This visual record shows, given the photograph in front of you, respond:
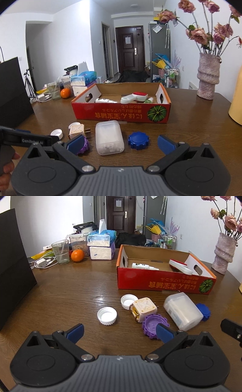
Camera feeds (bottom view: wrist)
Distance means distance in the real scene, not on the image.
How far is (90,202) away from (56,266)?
2992 mm

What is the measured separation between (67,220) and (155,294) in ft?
9.590

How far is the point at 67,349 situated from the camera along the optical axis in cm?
6.6

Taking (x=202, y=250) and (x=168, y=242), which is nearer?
(x=202, y=250)

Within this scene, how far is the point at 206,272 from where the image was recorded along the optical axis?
31.9 cm

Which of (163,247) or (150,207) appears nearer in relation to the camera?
(163,247)

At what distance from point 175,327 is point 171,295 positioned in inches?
2.88

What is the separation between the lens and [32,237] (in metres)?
2.306

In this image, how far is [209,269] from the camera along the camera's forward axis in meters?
0.490

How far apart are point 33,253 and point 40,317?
3.839 meters

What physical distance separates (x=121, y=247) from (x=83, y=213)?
2.534 metres

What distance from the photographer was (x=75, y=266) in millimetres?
443

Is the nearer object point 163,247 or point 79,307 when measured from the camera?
point 79,307

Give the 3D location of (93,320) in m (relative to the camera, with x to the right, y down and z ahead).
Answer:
(-0.059, 0.053, 0.242)

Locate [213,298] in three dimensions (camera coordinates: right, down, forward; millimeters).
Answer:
(329, 6, 298)

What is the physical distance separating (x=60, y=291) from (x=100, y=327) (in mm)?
186

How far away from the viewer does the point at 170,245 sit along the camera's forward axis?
178.5cm

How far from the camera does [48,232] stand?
2.239m

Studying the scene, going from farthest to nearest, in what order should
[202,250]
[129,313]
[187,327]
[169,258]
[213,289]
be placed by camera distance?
[202,250] → [169,258] → [213,289] → [129,313] → [187,327]

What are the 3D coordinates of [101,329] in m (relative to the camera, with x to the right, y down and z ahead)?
(-0.039, 0.067, 0.226)

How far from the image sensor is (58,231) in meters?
2.256

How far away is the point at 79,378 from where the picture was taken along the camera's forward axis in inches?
1.59

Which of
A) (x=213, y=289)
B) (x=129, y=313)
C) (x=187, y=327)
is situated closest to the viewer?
(x=187, y=327)
